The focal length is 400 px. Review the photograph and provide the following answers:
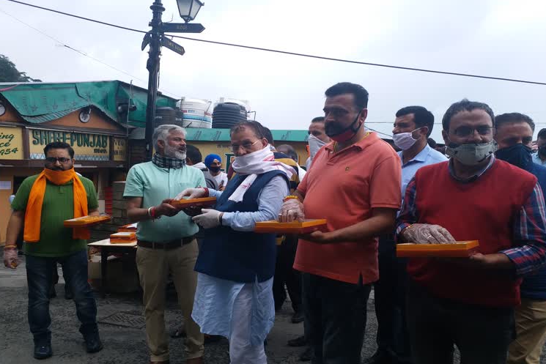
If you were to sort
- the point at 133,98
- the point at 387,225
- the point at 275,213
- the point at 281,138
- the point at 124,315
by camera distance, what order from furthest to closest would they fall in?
the point at 133,98 > the point at 281,138 > the point at 124,315 > the point at 275,213 > the point at 387,225

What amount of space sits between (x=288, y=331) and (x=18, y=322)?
121 inches

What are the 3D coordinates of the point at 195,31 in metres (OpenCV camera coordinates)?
(-1.52, -2.95, 7.86)

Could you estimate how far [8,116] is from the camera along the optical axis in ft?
30.9

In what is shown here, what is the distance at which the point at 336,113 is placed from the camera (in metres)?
2.39

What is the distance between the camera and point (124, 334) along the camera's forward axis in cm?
431

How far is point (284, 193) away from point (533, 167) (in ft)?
5.12

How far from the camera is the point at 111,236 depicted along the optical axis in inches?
221

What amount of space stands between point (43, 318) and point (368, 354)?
3.05 meters

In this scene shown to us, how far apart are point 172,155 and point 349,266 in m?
1.93

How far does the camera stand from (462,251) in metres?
1.58

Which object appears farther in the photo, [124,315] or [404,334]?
[124,315]

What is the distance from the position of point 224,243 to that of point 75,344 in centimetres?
244

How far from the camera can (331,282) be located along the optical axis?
89.3 inches

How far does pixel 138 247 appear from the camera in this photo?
349 cm

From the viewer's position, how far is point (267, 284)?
9.08 feet

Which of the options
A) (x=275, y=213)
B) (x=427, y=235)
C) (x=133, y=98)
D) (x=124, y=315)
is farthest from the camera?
(x=133, y=98)

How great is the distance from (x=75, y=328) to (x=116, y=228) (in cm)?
276

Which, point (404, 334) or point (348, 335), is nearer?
point (348, 335)

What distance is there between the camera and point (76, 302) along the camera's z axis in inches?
150

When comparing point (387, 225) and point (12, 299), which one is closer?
point (387, 225)

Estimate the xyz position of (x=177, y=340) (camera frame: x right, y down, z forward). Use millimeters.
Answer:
(-984, 1643, 4165)

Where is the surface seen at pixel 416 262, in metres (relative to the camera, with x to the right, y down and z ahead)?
(0.72, 0.40, 2.00)
